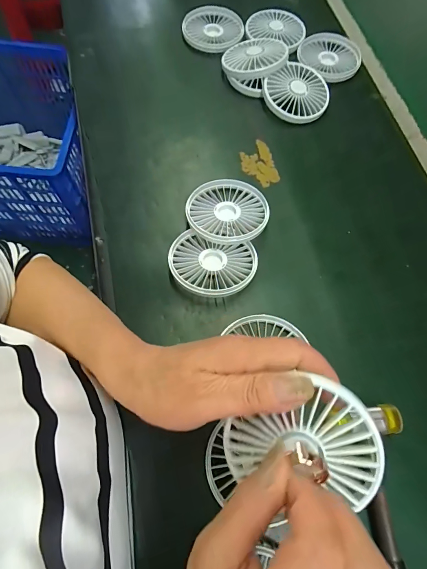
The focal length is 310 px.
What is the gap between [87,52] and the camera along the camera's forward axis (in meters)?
0.456

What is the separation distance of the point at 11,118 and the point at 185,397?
52.07 inches

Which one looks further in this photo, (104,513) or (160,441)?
(160,441)

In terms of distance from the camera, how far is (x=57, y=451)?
179mm

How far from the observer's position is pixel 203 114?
0.405 meters

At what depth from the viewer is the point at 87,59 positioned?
1.476 feet

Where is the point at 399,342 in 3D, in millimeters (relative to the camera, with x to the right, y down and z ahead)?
(185, 58, 312)

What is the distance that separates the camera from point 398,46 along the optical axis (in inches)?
49.90

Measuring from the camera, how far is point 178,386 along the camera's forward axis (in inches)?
6.74

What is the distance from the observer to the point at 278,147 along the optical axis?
0.403 m

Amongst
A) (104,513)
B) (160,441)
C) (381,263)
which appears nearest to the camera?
(104,513)

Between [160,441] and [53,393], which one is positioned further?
[160,441]

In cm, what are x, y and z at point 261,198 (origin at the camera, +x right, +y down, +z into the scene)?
(5.4, -9.6, 35.1)

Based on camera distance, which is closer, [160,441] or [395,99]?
[160,441]

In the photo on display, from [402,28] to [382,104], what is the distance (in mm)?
1181

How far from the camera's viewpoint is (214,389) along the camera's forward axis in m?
0.169

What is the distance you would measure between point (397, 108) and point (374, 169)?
12.4 cm

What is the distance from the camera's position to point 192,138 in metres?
0.393

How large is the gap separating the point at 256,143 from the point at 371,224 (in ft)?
0.567

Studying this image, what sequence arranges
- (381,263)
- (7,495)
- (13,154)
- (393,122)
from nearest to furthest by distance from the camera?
(7,495), (381,263), (393,122), (13,154)

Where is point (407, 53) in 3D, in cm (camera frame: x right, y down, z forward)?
(79.4, -95.0, 128.6)

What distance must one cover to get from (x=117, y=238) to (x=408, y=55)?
159.4cm

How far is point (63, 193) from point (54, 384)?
0.789 meters
